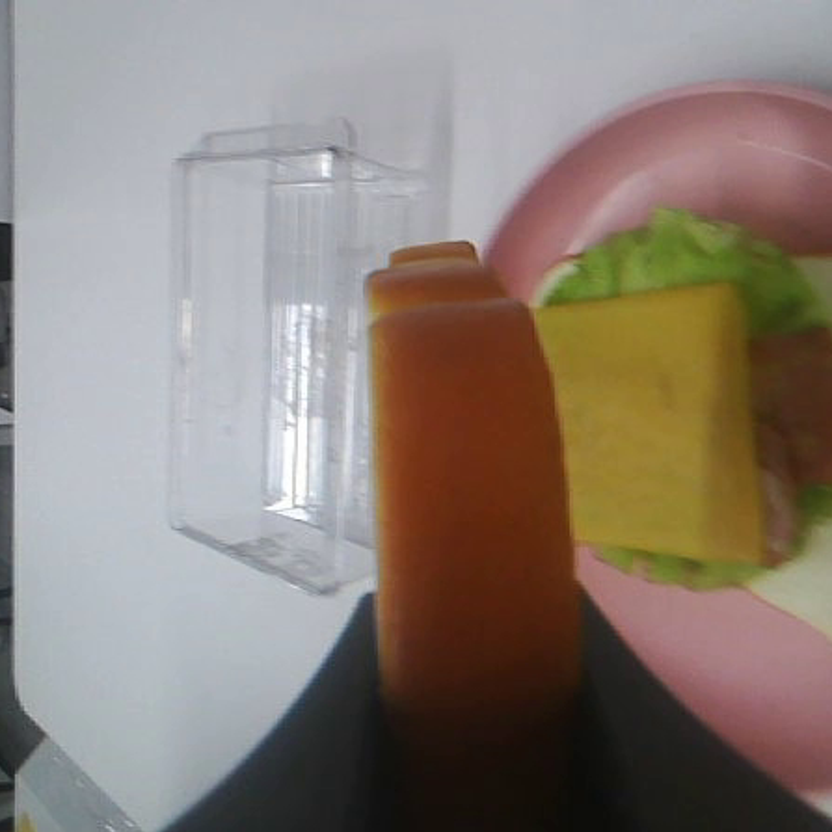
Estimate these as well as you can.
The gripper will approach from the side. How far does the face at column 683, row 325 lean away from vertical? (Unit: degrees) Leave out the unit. 84
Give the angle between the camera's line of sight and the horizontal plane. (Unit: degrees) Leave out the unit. 43
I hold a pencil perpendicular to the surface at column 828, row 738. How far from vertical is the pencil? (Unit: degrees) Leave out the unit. 54
